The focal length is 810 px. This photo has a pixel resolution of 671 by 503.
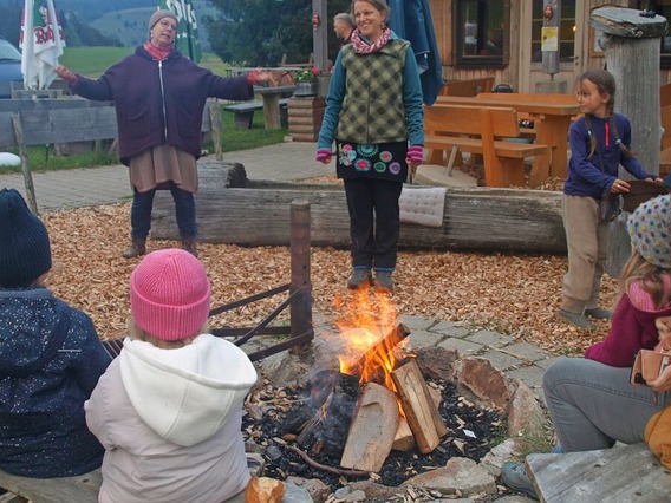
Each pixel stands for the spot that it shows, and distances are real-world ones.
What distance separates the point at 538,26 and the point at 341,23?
6.46m

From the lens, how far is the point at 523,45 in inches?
532

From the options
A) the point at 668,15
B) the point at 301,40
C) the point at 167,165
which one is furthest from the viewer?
the point at 301,40

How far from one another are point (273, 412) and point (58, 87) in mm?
17027

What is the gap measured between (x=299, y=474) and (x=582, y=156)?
8.41 ft

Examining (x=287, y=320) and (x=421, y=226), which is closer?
(x=287, y=320)

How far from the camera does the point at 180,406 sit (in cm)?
231

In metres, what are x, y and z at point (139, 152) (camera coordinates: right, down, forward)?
(-1.53, -0.77, 6.30)

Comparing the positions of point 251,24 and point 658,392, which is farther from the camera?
point 251,24

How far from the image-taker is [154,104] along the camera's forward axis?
620cm

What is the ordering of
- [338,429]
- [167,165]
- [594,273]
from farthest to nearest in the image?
[167,165], [594,273], [338,429]

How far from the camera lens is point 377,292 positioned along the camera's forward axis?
5.72 meters

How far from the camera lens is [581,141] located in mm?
4735

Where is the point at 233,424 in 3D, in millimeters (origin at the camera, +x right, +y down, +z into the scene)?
(-325, 551, 2568)

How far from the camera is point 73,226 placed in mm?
7921

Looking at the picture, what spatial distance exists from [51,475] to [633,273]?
6.67 feet

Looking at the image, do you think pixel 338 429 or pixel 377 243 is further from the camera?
pixel 377 243

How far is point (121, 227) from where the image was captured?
25.8ft

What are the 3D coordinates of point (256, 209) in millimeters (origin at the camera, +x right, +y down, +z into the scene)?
(-673, -359, 6918)

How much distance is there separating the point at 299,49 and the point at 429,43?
1384 centimetres

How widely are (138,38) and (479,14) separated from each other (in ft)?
183

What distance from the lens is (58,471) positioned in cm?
267

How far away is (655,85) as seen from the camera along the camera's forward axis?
5.64 meters
